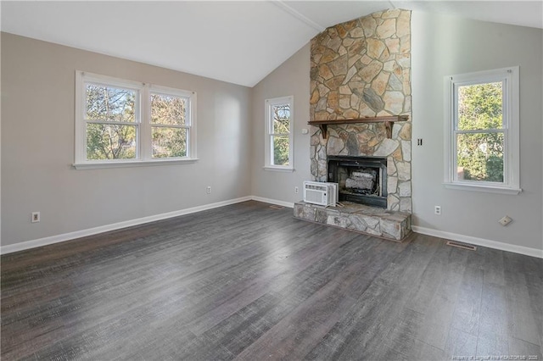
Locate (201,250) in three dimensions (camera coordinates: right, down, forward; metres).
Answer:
(-0.87, 0.87, 3.52)

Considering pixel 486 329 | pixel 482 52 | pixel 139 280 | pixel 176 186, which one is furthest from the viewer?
pixel 176 186

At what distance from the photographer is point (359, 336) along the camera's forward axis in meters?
1.94

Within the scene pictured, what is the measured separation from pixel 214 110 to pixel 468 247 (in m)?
4.83

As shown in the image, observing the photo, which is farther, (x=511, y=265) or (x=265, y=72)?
(x=265, y=72)

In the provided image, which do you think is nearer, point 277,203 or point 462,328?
point 462,328

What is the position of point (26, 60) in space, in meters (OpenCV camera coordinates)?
(-2.97, -1.46, 3.41)

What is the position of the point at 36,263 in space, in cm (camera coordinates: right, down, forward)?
(-257, 91, 308)

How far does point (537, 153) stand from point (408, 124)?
4.98 ft

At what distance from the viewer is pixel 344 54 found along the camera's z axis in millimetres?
4934

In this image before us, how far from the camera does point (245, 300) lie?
7.85 ft

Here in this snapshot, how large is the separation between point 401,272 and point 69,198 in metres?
4.28

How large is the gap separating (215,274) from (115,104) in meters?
3.14

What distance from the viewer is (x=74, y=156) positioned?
3.86 meters

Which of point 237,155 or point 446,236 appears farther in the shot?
point 237,155

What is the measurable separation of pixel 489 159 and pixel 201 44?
4.49 metres

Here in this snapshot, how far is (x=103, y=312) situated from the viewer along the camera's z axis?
7.25 feet

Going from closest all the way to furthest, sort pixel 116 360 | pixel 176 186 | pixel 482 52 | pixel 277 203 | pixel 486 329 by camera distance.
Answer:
pixel 116 360 < pixel 486 329 < pixel 482 52 < pixel 176 186 < pixel 277 203

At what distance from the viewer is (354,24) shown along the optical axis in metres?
4.80

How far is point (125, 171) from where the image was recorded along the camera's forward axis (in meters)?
4.43

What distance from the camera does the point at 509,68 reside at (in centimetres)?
339

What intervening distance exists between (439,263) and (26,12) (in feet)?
17.6

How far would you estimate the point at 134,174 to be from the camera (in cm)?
455
